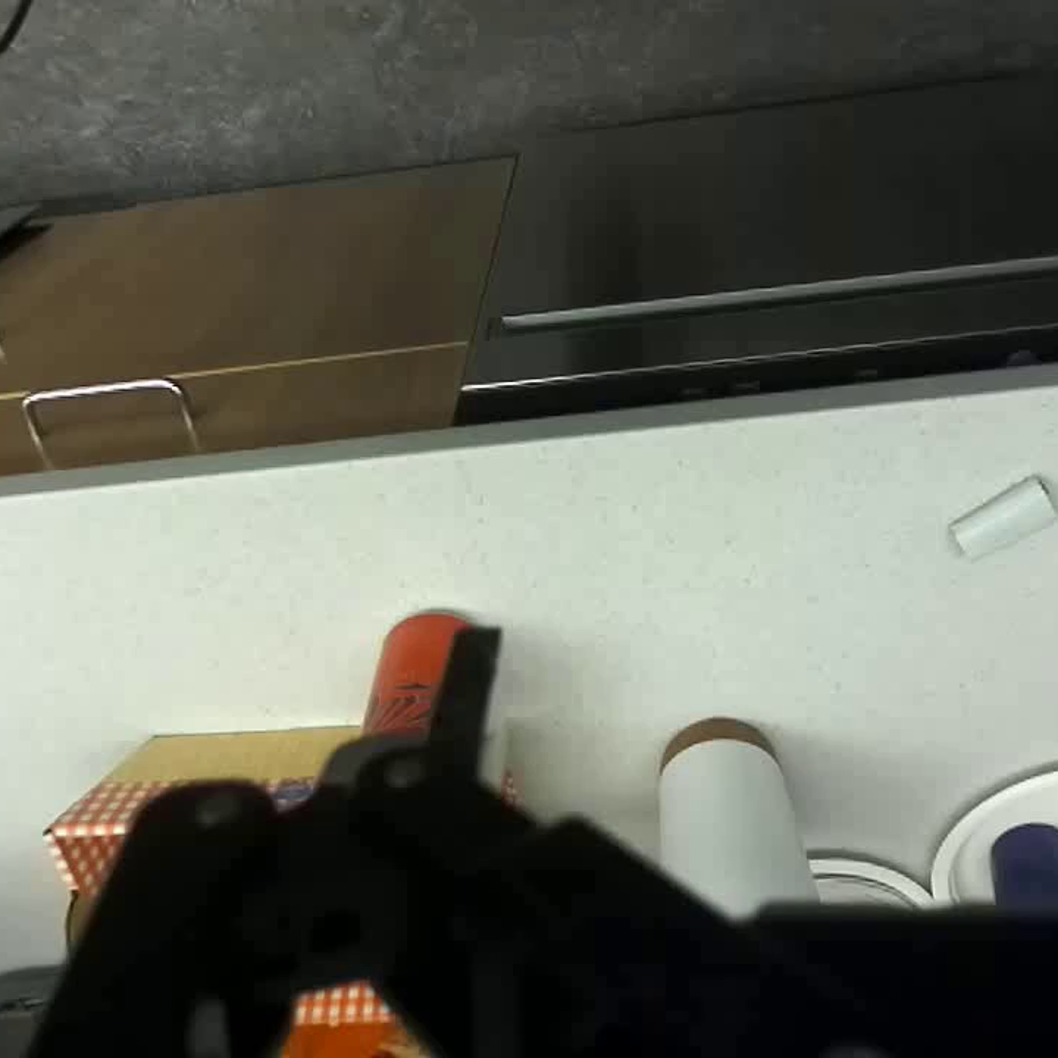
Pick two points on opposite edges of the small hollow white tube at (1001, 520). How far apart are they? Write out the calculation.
Physical size ≈ 5.8 cm
Edge pixels: (954, 547), (1052, 493)
Apparent size = √((1052 - 954)² + (547 - 493)²) = 112 px
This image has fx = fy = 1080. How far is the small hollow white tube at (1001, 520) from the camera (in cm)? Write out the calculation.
Distance from the camera = focal length · physical size / apparent size = 1080 · 5.8 / 112 = 55.9 cm
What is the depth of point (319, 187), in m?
1.322
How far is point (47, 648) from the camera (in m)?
0.665
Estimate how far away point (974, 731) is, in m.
0.685
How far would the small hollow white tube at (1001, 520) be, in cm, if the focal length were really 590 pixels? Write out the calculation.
Distance from the camera = focal length · physical size / apparent size = 590 · 5.8 / 112 = 30.6 cm
